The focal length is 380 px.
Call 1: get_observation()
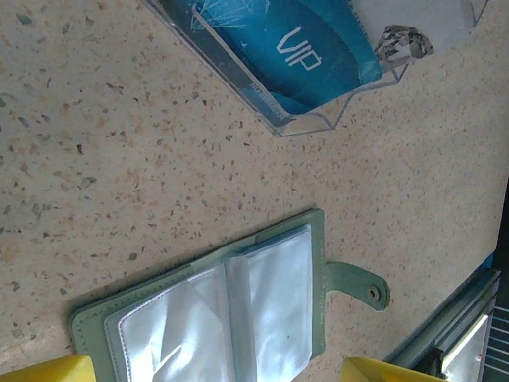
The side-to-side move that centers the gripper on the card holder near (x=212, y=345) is 0.002 meters to the left.
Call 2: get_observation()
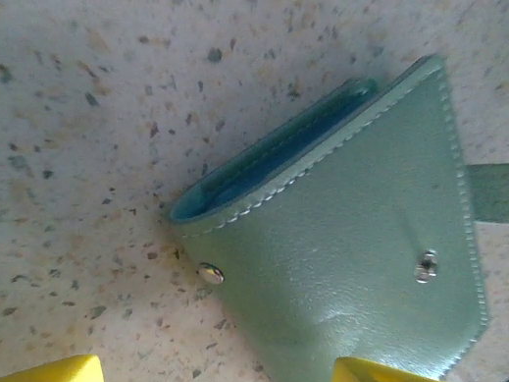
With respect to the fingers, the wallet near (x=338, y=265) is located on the right.
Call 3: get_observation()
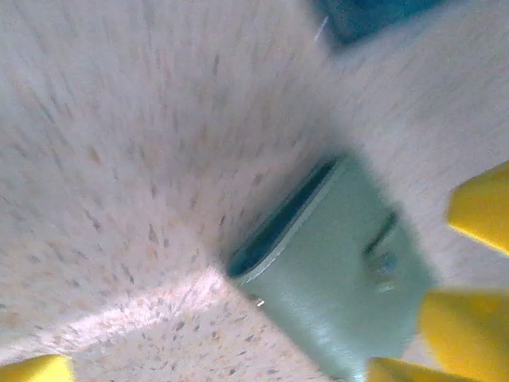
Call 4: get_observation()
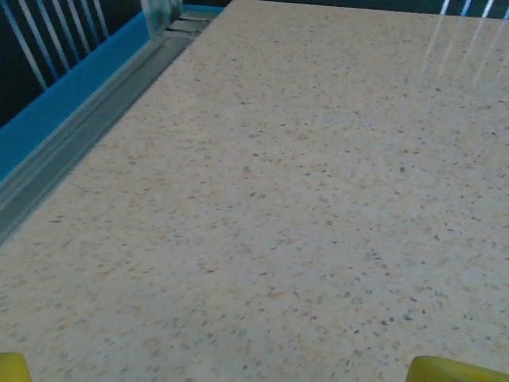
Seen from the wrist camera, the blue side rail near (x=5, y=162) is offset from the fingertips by 0.188 meters to the left.
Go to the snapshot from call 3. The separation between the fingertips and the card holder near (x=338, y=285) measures 0.099 meters.
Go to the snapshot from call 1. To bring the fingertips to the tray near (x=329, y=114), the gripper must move 0.066 meters to the right, 0.034 meters up and 0.167 meters forward.
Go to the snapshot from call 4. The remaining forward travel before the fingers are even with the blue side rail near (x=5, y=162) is 0.258 meters.
